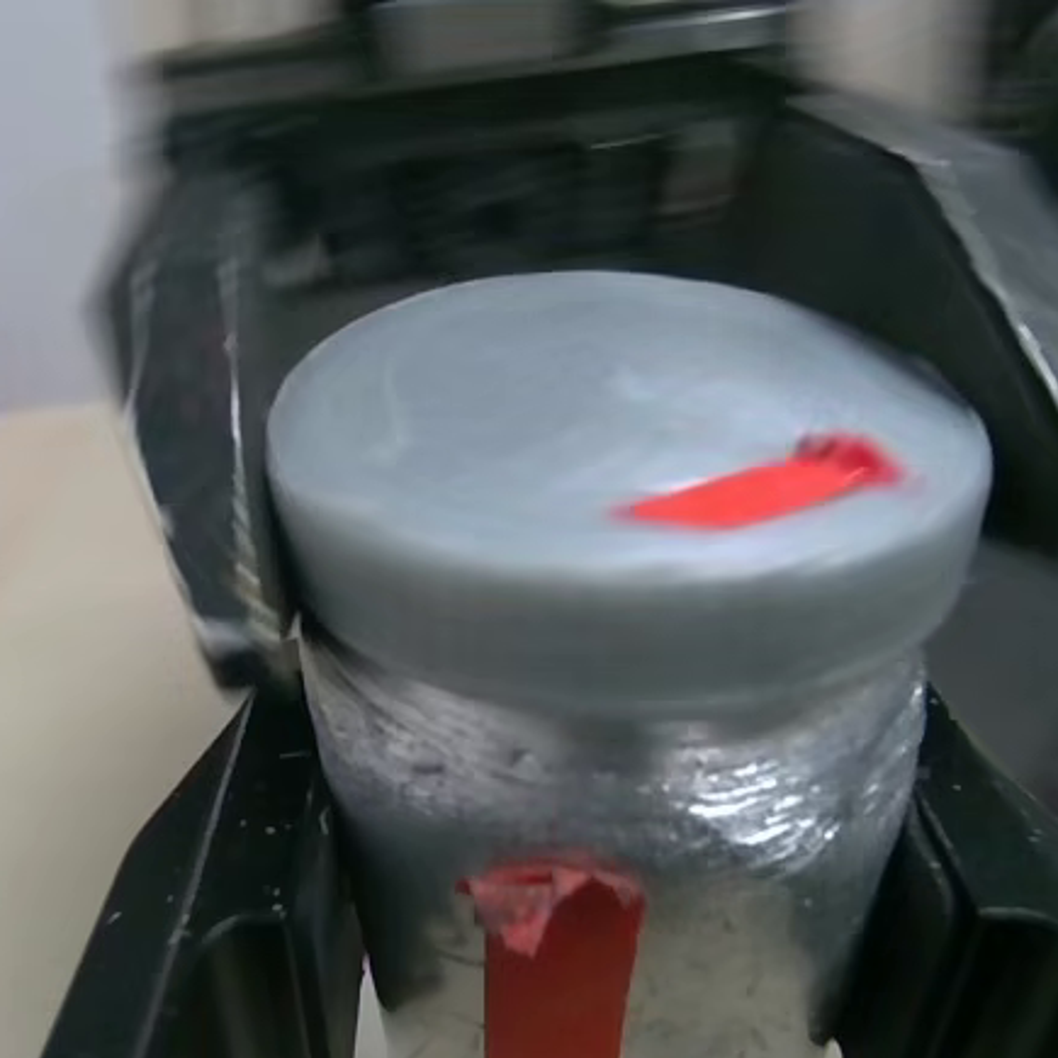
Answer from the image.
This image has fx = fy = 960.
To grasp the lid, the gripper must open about 4.2 centimetres.
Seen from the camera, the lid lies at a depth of 5.8 centimetres.
